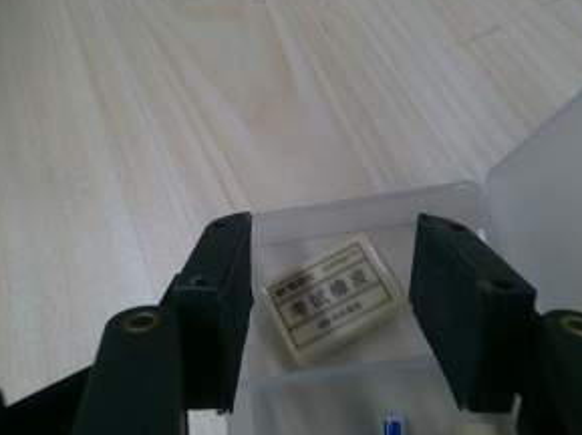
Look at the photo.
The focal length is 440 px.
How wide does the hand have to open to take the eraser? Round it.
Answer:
approx. 2cm
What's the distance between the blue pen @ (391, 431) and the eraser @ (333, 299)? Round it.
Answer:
approx. 3cm
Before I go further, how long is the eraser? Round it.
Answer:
approx. 3cm
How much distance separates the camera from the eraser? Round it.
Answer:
approx. 11cm
